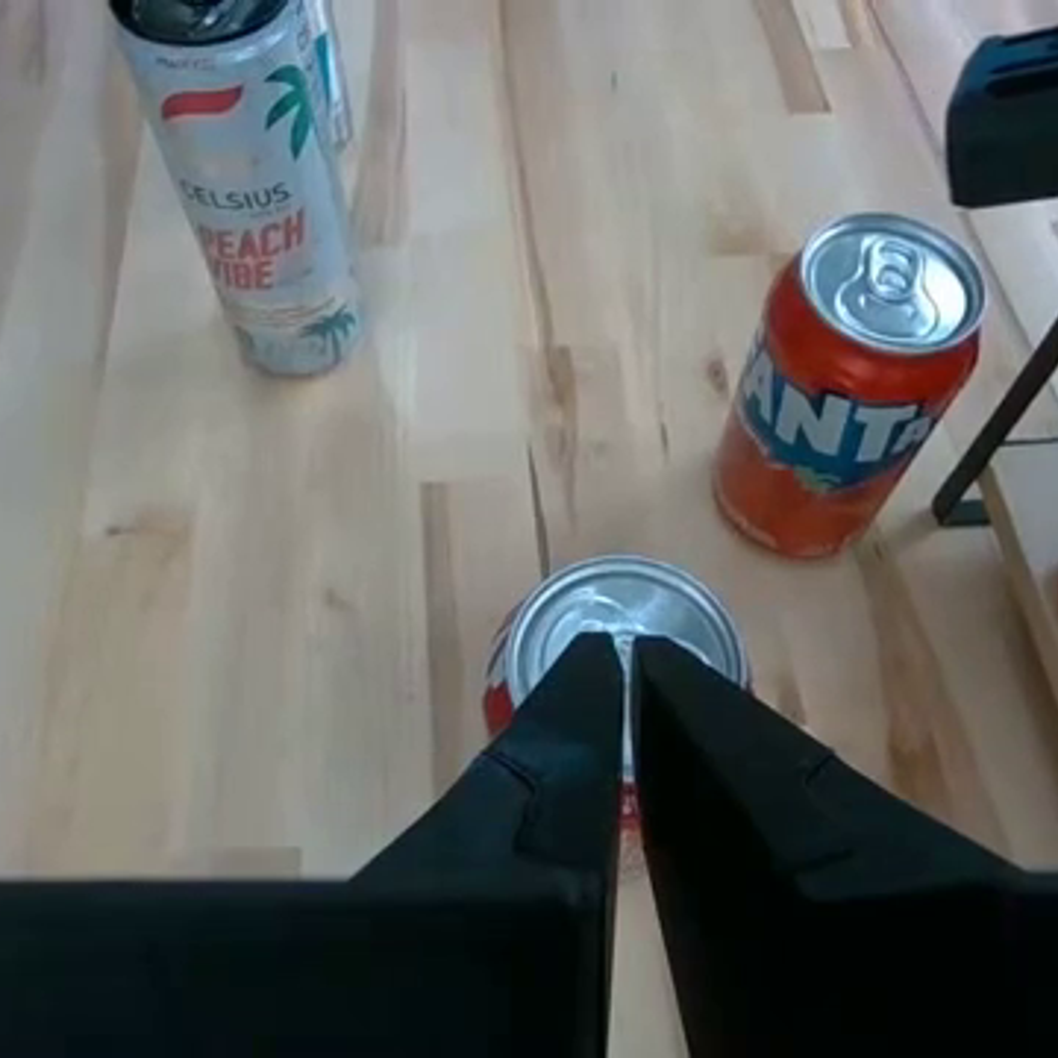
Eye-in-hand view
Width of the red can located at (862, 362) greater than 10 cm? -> no
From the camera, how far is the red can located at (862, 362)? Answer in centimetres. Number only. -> 26.7
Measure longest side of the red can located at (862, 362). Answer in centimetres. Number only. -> 12.2
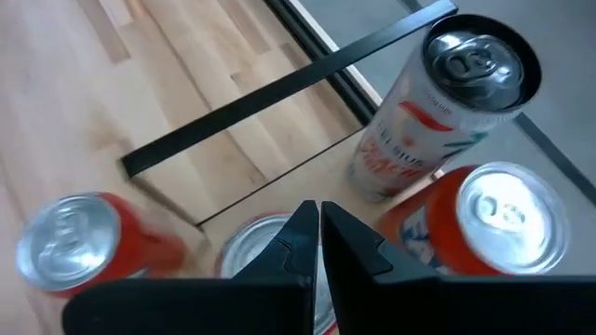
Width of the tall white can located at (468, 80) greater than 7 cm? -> no
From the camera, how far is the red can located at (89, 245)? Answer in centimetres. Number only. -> 17.3
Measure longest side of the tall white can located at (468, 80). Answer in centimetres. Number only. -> 12.1
